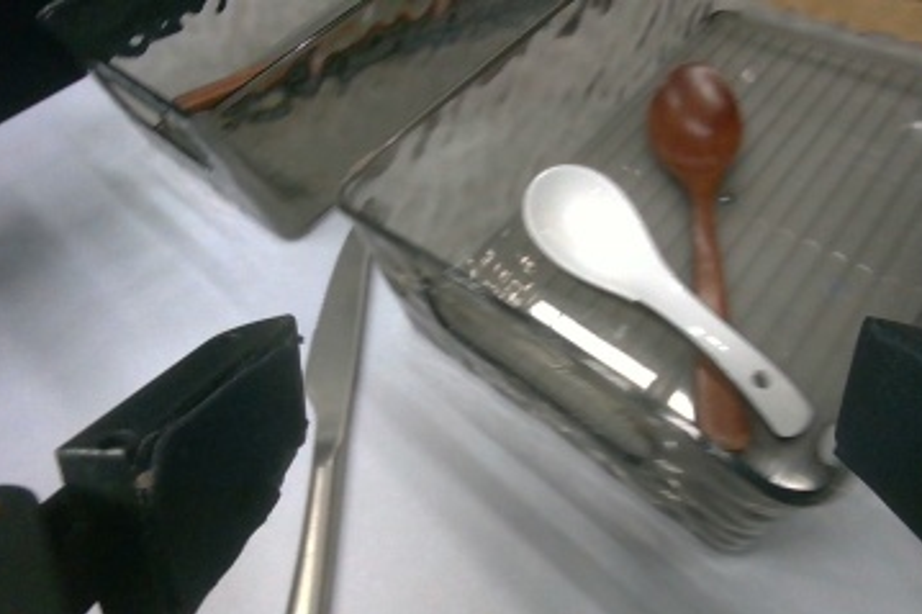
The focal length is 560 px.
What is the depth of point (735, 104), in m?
0.248
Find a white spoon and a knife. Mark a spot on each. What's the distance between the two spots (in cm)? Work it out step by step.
White spoon: pixel (584, 222), depth ≈ 22.5 cm
Knife: pixel (337, 335), depth ≈ 23.0 cm
Offset in the image plane ≈ 11.1 cm
Depth offset = 23.0 - 22.5 = 0.5 cm
Straight-line distance = sqrt(offset in the image plane^2 + depth offset^2) = sqrt(11.1^2 + 0.5^2) = 11.1 cm
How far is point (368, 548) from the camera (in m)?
0.186
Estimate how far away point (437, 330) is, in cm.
19.9
